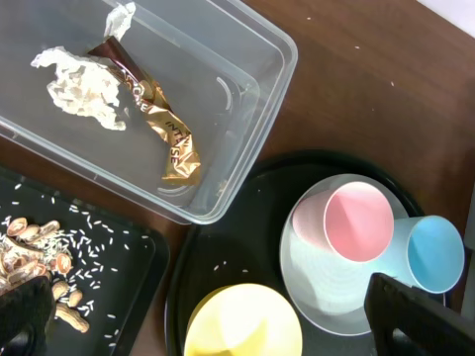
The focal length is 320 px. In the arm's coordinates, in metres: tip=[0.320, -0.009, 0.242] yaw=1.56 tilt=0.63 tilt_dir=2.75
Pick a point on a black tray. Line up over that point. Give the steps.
Black tray: at (125, 295)
Going straight down, the gripper lands at: (147, 238)
Offset right in the picture ≈ -0.020 m
Offset up in the picture ≈ -0.056 m
Picture right, in the arm's axes = (cos(yaw), sin(yaw)) = (cos(1.56), sin(1.56)) = (0.011, 1.000)
Picture up, in the arm's axes = (-sin(yaw), cos(yaw)) = (-1.000, 0.011)
Move = offset right * picture right + offset up * picture up = -0.020 * (0.011, 1.000) + (-0.056) * (-1.000, 0.011) = (0.056, -0.021) m
Target = tip + move = (0.320, -0.009) + (0.056, -0.021) = (0.376, -0.030) m
Length of the move = sqrt(0.056^2 + (-0.021)^2) = 0.060 m
Lined up before moving (within 0.02 m)? 0.060 >= 0.02, so no
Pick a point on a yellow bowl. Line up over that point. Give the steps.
Yellow bowl: at (243, 320)
Going straight down, the gripper lands at: (147, 238)
Offset right in the picture ≈ 0.106 m
Offset up in the picture ≈ -0.089 m
Picture right, in the arm's axes = (cos(yaw), sin(yaw)) = (cos(1.56), sin(1.56)) = (0.011, 1.000)
Picture up, in the arm's axes = (-sin(yaw), cos(yaw)) = (-1.000, 0.011)
Move = offset right * picture right + offset up * picture up = 0.106 * (0.011, 1.000) + (-0.089) * (-1.000, 0.011) = (0.090, 0.105) m
Target = tip + move = (0.320, -0.009) + (0.090, 0.105) = (0.410, 0.096) m
Length of the move = sqrt(0.090^2 + 0.105^2) = 0.138 m
Lined up before moving (within 0.02 m)? 0.138 >= 0.02, so no
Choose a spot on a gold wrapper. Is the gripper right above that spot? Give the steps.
Gold wrapper: at (182, 174)
Going straight down, the gripper lands at: (147, 238)
Offset right in the picture ≈ 0.031 m
Offset up in the picture ≈ 0.066 m
Picture right, in the arm's axes = (cos(yaw), sin(yaw)) = (cos(1.56), sin(1.56)) = (0.011, 1.000)
Picture up, in the arm's axes = (-sin(yaw), cos(yaw)) = (-1.000, 0.011)
Move = offset right * picture right + offset up * picture up = 0.031 * (0.011, 1.000) + 0.066 * (-1.000, 0.011) = (-0.066, 0.032) m
Target = tip + move = (0.320, -0.009) + (-0.066, 0.032) = (0.254, 0.023) m
Length of the move = sqrt((-0.066)^2 + 0.032^2) = 0.073 m
Lined up (within 0.02 m)? 0.073 >= 0.02, so no
